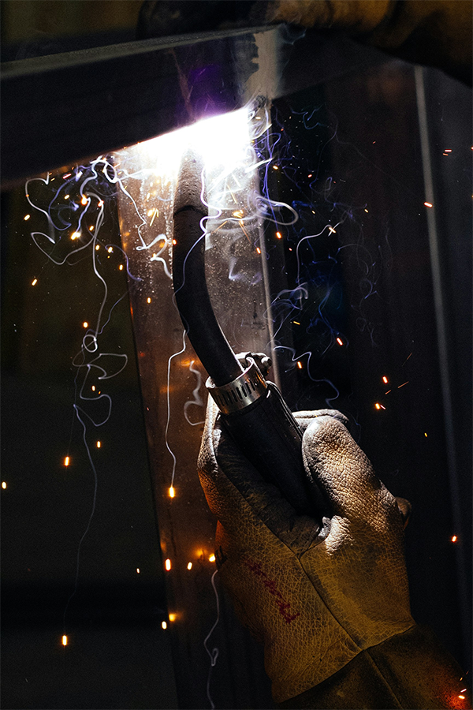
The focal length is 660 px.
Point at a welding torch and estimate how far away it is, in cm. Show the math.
Pixel: (226, 368)
Endpoints: (182, 160), (296, 510)
Span in pixels = sqrt((296 - 182)**2 + (510 - 160)**2) = 368 px
Actual span ~ 24.0 cm
Distance = focal length * actual span / span in pixels = 660 * 24.0 / 368 = 43.0 cm
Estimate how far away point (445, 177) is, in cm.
49.9
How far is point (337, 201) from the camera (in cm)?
49.7
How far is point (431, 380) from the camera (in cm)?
51.0
